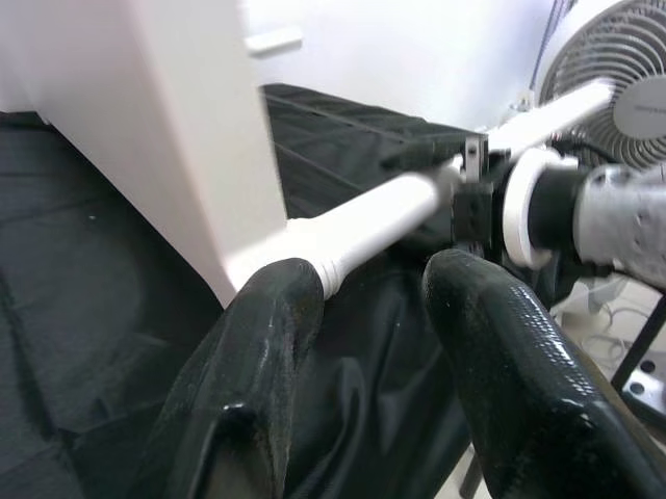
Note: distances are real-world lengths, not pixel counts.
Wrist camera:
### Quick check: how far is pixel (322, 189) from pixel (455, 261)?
~11.5 in

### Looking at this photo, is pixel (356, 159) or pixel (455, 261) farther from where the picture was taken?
pixel (356, 159)

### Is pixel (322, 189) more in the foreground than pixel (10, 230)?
no

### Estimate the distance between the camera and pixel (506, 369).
~2.5 in

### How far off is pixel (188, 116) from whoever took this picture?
~6.9 in

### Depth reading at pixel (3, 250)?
~10.4 in

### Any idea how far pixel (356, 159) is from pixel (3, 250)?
~12.1 in

